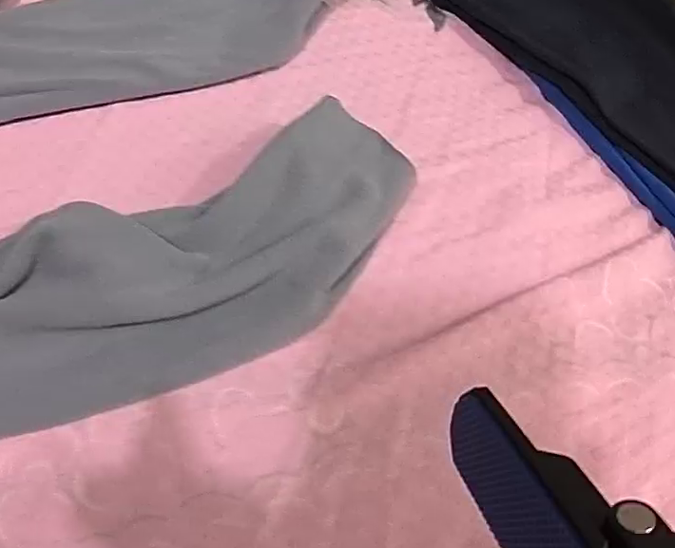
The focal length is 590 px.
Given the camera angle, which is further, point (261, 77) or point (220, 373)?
point (261, 77)

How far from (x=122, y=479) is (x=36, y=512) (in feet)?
0.112

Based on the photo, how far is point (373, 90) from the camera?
0.323m

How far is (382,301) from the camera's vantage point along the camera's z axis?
0.802 feet

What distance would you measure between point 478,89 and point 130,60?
0.680 ft

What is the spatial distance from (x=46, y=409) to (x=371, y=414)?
12.3cm

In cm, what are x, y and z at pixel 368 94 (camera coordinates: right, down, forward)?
(2.0, -10.0, 32.0)

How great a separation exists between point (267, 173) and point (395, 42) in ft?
0.518

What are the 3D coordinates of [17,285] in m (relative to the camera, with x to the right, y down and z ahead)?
(-0.131, 0.006, 0.216)

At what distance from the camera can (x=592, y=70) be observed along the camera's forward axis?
329 mm

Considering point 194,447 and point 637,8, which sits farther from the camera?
point 637,8

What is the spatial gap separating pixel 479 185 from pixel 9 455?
0.803 ft

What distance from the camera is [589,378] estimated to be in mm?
231

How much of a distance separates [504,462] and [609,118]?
27.9 cm

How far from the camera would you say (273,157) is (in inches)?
9.94

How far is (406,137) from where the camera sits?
303 millimetres

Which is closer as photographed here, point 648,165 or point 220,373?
point 220,373

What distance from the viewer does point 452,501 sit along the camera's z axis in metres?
0.195

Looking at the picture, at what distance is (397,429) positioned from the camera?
0.211 metres

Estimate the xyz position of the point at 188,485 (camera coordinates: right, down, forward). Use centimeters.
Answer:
(-4.9, 7.5, 19.1)

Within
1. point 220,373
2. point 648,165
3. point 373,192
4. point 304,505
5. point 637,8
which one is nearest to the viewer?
point 304,505

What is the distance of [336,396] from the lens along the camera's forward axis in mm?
218

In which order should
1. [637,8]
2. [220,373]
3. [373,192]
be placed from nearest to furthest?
[220,373] → [373,192] → [637,8]
